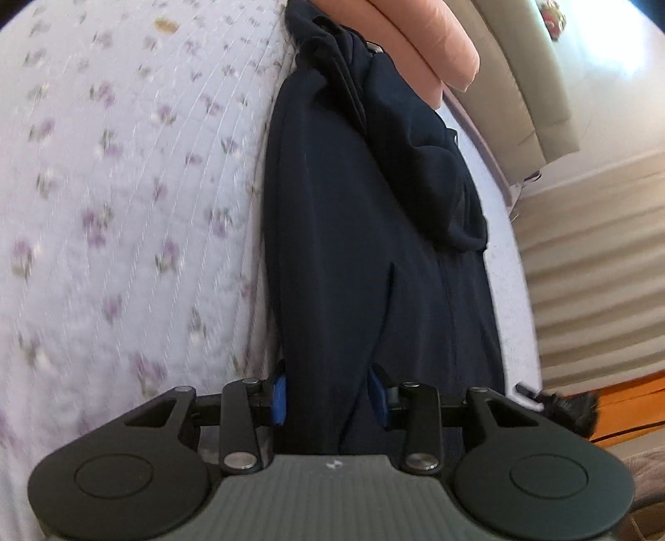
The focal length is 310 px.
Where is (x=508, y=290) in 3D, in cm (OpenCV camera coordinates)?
(50.6, 0.8, 76.2)

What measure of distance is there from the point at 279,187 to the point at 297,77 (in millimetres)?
140

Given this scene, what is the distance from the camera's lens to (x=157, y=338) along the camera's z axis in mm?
103

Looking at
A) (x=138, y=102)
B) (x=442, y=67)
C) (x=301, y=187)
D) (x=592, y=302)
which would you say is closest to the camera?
(x=138, y=102)

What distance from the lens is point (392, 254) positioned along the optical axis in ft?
0.84

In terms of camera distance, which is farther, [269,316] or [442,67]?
[442,67]

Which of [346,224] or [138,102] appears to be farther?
[346,224]

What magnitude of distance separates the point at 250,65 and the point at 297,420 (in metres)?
0.25

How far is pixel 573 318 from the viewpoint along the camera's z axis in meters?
1.38

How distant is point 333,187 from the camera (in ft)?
0.71

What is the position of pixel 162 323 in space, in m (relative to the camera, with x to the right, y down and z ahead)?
(-0.066, 0.014, 0.107)

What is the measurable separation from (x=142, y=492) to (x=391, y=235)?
25.7 cm

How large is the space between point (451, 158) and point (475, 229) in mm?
138

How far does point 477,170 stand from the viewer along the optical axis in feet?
3.26

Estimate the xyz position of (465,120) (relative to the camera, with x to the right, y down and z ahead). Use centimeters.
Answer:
(55.3, -68.7, 103.2)

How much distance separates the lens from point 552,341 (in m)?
1.44

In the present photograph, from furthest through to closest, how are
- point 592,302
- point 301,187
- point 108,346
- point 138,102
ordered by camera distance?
point 592,302, point 301,187, point 138,102, point 108,346

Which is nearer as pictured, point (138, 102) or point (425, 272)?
point (138, 102)

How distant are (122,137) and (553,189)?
229.7cm

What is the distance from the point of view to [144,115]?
0.12 meters

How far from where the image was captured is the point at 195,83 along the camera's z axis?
0.477 feet

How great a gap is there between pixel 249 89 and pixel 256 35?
3.81 inches

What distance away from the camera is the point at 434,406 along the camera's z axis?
82mm
